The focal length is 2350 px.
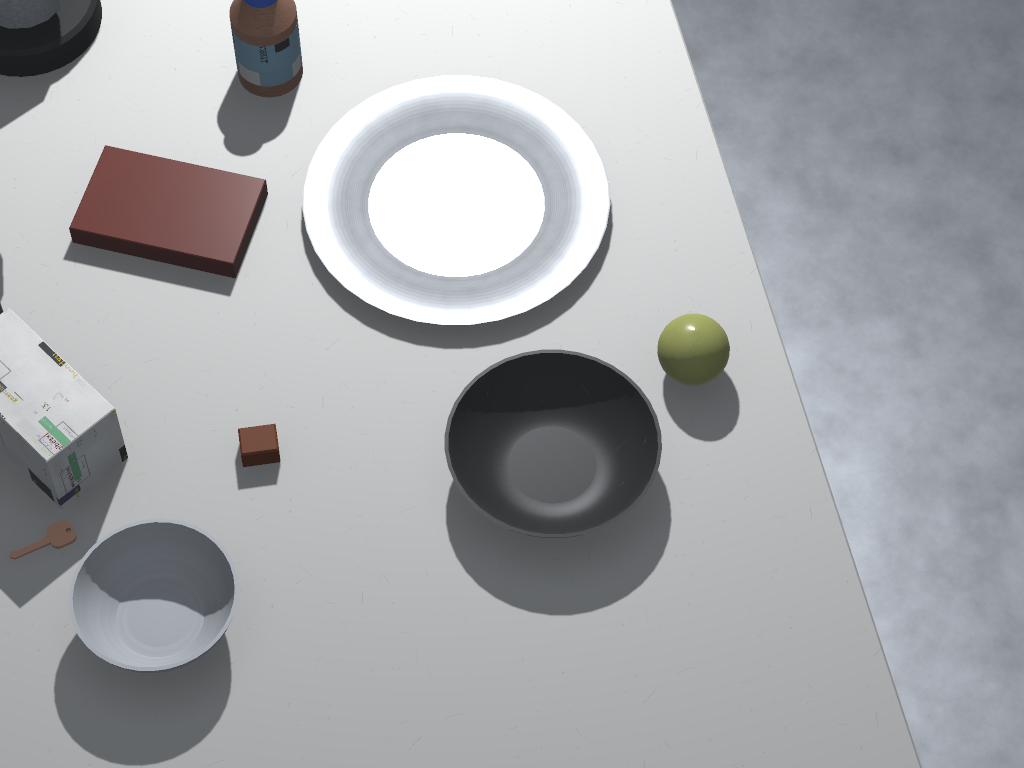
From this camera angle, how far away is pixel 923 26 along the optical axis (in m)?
2.864

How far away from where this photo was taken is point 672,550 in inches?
70.20

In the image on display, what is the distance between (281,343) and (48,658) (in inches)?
12.50

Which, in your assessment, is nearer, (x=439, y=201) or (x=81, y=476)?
(x=81, y=476)

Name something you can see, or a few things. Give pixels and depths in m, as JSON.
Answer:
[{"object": "box", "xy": [169, 211], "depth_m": 1.917}, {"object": "key", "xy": [52, 538], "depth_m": 1.781}]

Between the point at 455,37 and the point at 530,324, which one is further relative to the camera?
the point at 455,37

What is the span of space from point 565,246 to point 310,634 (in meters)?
0.394

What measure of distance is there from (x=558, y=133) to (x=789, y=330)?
729 mm

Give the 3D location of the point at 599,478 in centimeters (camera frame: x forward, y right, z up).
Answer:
(181.0, 6.7, -7.3)

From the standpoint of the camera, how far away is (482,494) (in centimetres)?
178.8

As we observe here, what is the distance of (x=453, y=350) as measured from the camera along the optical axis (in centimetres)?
187.5

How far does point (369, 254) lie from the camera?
1.912 meters

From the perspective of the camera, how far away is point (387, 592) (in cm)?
176.3

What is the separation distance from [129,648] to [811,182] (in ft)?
4.149

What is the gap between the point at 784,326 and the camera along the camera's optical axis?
263.6cm

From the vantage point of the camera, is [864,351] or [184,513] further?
[864,351]

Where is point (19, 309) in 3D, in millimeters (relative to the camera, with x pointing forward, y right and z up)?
(1892, -396, 60)

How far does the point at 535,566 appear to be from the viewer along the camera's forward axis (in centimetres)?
177.5
